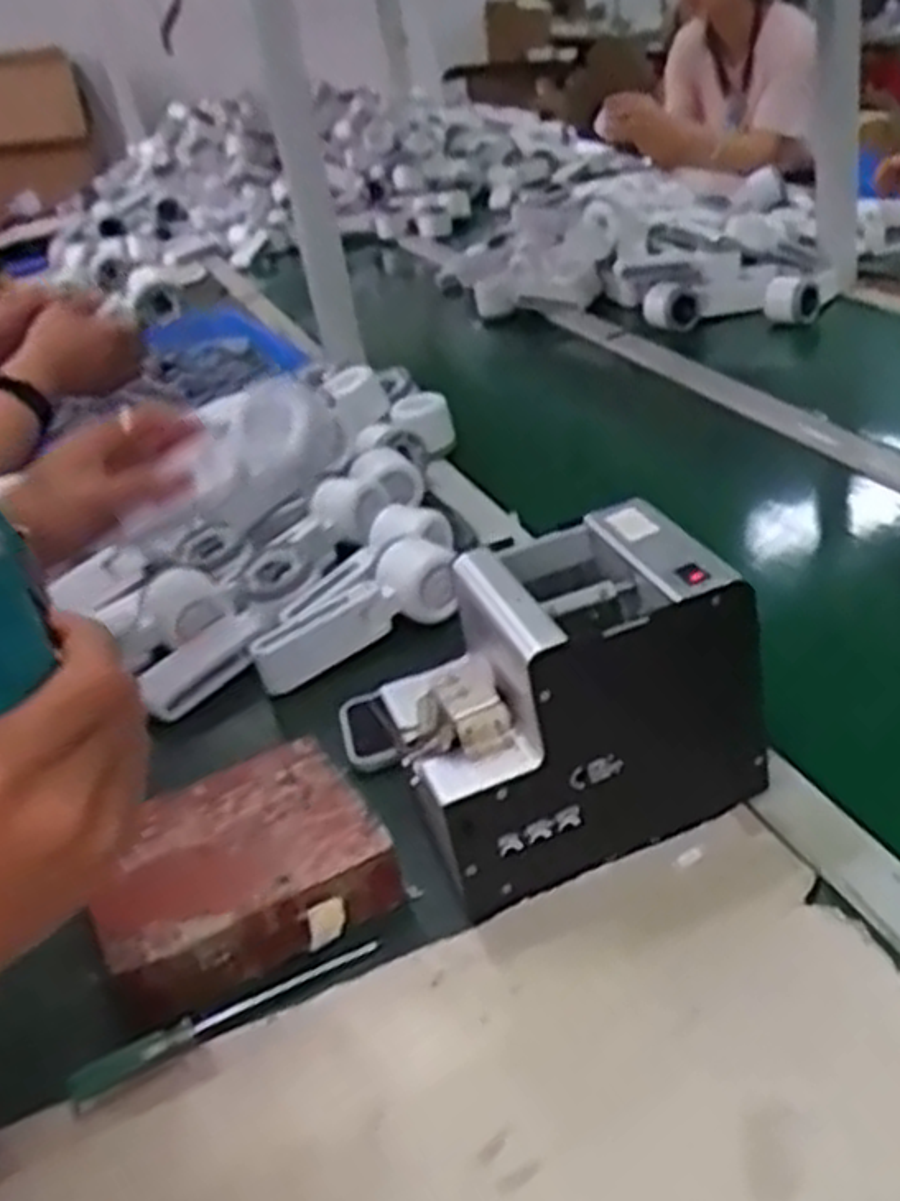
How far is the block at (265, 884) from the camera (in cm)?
62.4
